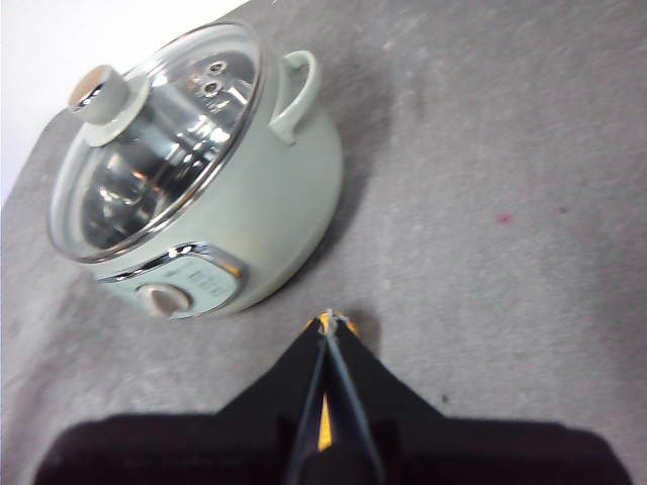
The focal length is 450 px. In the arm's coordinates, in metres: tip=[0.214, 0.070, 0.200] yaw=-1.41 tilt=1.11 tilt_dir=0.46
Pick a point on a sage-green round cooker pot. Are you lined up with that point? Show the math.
Sage-green round cooker pot: at (196, 191)
Spot straight below the gripper: (506, 475)
Gap right in the picture ≈ -0.133 m
Gap up in the picture ≈ 0.159 m
Picture right, in the arm's axes = (cos(yaw), sin(yaw)) = (cos(-1.41), sin(-1.41)) = (0.160, -0.987)
Picture up, in the arm's axes = (-sin(yaw), cos(yaw)) = (0.987, 0.160)
Move = gap right × picture right + gap up × picture up = -0.133 × (0.160, -0.987) + 0.159 × (0.987, 0.160) = (0.136, 0.157) m
Target = tip + move = (0.214, 0.070) + (0.136, 0.157) = (0.350, 0.227) m
Distance to move = √(0.136² + 0.157²) = 0.208 m
Lined up (within 0.02 m)? 0.208 ≥ 0.02, so no
